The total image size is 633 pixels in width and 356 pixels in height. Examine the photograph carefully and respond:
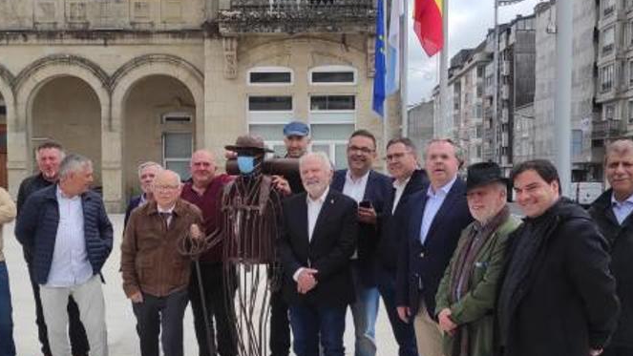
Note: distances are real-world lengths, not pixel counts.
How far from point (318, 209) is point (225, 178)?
1.21 m

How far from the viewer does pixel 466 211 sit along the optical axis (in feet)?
15.3

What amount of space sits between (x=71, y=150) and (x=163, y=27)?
241 inches

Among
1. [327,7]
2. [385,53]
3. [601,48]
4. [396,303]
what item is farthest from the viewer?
[601,48]

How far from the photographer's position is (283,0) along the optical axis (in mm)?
26141

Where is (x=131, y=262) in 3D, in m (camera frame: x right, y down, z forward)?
(-1.43, 0.66, 5.89)

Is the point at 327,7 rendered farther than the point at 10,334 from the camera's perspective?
Yes

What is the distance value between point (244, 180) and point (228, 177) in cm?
51

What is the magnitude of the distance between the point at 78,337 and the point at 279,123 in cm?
2068

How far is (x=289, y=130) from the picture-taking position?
6.19 m

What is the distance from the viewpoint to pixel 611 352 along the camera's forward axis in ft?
13.9

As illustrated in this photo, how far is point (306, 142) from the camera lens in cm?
640

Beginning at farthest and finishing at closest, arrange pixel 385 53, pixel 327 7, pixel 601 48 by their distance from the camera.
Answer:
pixel 601 48 → pixel 327 7 → pixel 385 53

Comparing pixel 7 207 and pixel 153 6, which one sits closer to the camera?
pixel 7 207

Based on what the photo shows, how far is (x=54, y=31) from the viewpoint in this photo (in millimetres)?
27510

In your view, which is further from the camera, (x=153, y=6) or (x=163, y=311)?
(x=153, y=6)

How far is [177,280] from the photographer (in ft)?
19.1

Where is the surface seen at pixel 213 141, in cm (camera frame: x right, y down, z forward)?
(-357, -124, 2652)

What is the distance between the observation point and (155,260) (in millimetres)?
5796

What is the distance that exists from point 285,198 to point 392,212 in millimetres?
786

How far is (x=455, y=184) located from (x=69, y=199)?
10.4 ft

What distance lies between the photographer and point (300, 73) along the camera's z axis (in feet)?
87.6

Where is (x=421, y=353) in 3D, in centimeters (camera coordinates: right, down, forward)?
(67, 113, 488)
